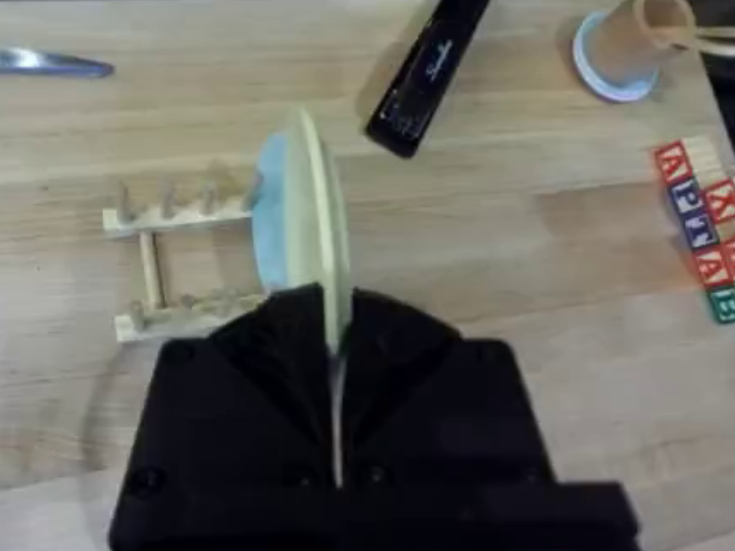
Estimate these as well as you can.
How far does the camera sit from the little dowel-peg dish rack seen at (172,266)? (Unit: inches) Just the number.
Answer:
15.6
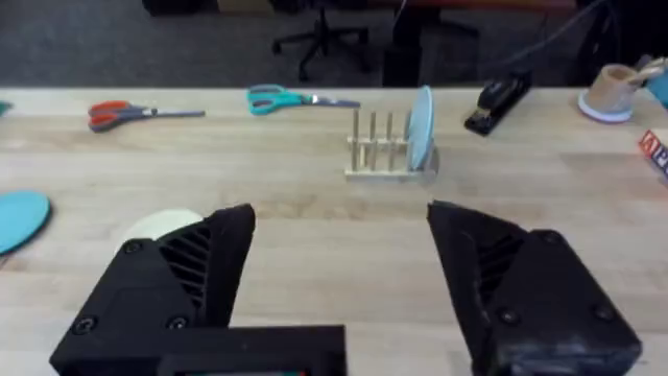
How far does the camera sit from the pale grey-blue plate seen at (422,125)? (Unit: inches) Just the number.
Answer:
19.3
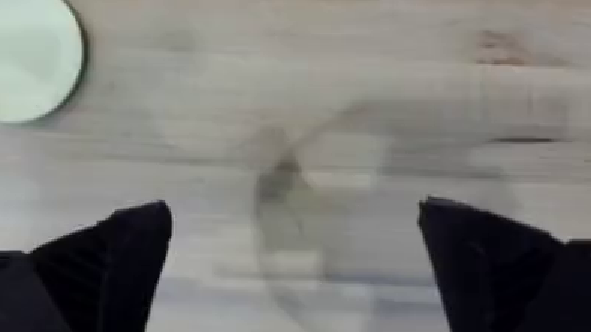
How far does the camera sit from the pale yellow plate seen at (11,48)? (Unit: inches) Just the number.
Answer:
17.1
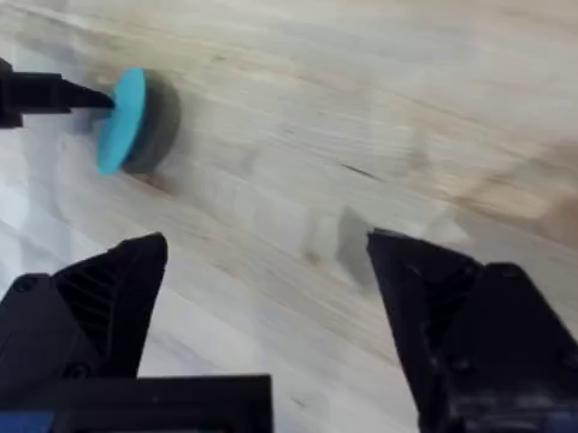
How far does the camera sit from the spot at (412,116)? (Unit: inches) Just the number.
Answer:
13.6
